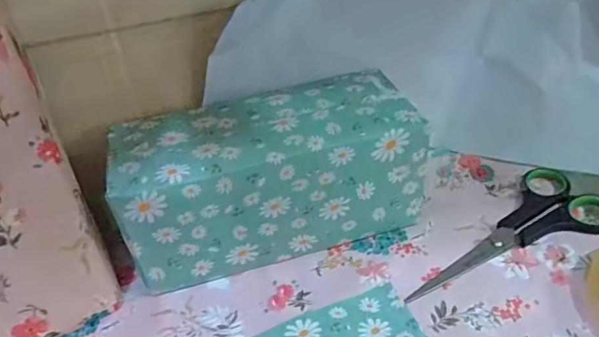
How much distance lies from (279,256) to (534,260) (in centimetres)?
16.2

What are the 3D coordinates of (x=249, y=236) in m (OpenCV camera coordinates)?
(-0.031, 0.042, 0.309)

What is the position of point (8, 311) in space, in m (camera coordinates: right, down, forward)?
(-0.159, 0.078, 0.272)

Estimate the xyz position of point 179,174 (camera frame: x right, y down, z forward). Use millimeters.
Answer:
(-67, 3, 276)

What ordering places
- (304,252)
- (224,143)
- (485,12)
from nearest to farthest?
(224,143) → (304,252) → (485,12)

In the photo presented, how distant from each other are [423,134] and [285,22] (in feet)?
0.38

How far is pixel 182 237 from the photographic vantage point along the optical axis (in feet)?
0.97

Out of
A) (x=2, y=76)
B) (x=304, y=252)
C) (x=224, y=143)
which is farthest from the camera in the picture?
(x=304, y=252)

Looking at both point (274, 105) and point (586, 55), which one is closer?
point (274, 105)

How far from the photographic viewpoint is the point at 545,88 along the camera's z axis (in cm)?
37.9

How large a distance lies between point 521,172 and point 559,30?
0.11 metres

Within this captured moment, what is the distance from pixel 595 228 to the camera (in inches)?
12.94

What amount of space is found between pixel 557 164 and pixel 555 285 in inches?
4.99

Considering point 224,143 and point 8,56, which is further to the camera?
point 224,143

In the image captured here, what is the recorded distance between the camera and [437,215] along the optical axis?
1.161 feet

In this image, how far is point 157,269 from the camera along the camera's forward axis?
12.02 inches

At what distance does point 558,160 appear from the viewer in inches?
15.45

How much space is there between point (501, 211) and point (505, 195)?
0.02 meters

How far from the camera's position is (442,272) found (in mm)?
314

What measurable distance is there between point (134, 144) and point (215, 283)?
0.340 feet

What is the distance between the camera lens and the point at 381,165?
12.03 inches

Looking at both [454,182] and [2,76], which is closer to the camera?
[2,76]

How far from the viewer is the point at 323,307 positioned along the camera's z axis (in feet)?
0.97
